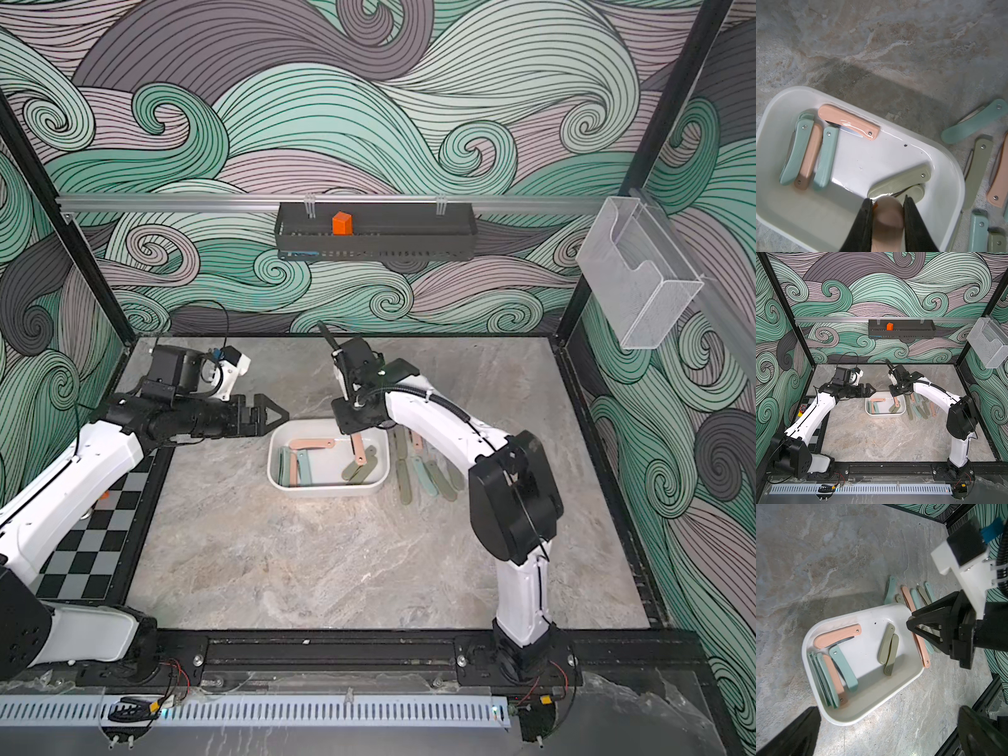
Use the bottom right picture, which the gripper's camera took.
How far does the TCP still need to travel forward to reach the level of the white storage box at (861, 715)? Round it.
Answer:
9 cm.
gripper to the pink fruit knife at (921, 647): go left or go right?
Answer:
Right.
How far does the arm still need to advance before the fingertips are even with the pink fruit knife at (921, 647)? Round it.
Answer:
23 cm.
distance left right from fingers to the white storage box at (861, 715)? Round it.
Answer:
Left: 4 cm.
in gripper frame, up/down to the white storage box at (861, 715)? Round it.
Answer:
Down: 13 cm.
